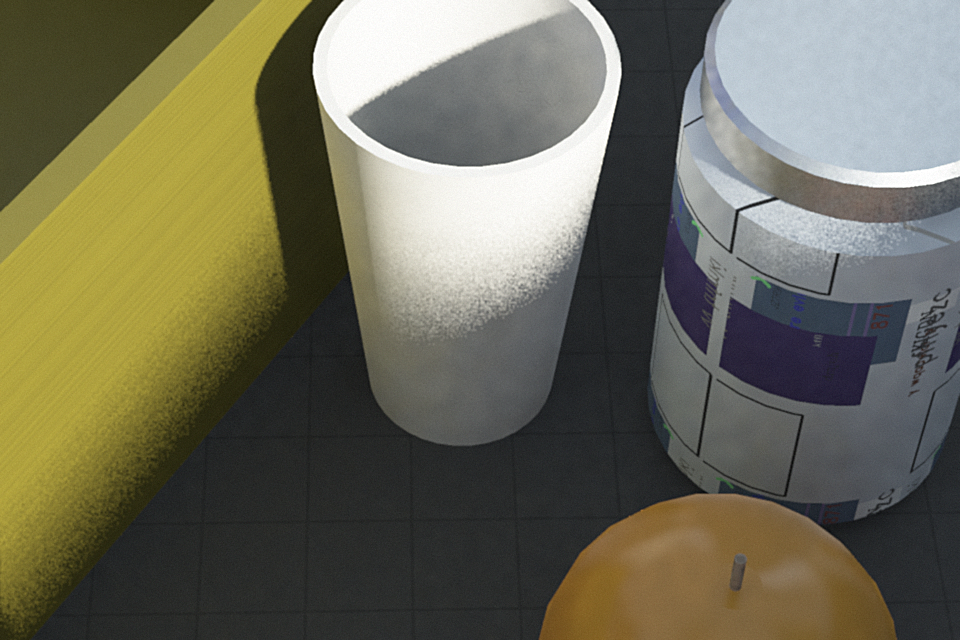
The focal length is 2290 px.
The scene depth at pixel (x=163, y=115) is 48 cm.
The scene depth at pixel (x=641, y=136) is 64 cm.
The scene depth at pixel (x=340, y=292) is 60 cm.
The scene depth at the cup at (x=464, y=234) is 49 cm.
The scene depth at pixel (x=548, y=41) is 52 cm.
